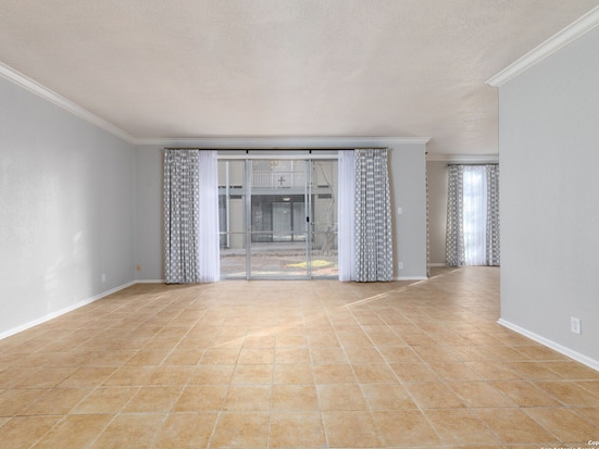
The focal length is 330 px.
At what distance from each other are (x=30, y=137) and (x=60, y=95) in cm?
64

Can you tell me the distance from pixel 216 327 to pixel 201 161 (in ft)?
10.7

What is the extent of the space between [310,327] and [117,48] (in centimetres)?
308

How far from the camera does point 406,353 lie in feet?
9.00

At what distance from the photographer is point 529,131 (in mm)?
3016

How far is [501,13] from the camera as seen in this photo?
7.71 ft

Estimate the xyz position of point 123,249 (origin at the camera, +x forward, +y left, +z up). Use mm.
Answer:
(5282, 2900, -410)

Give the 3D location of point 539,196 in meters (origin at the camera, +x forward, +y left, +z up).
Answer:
(2.91, -2.06, 0.24)

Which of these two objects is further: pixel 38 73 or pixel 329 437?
pixel 38 73

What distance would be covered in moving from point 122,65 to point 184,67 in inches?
22.0

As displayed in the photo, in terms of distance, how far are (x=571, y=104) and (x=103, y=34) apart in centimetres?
361

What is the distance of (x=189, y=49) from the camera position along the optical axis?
2.70 metres

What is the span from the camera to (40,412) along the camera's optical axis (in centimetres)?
185

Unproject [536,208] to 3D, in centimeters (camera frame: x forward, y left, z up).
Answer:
(295, -206, 14)

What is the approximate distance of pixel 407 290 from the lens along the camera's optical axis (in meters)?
5.13

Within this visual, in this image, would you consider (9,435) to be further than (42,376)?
No

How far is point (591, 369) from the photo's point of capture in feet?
8.04

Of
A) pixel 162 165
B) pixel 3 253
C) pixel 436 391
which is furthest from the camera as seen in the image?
pixel 162 165

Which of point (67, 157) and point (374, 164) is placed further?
point (374, 164)

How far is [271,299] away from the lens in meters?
4.55

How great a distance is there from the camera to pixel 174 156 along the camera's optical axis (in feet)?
18.3

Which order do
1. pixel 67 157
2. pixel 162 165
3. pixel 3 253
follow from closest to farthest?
pixel 3 253 < pixel 67 157 < pixel 162 165

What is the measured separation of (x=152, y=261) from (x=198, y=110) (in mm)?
2924
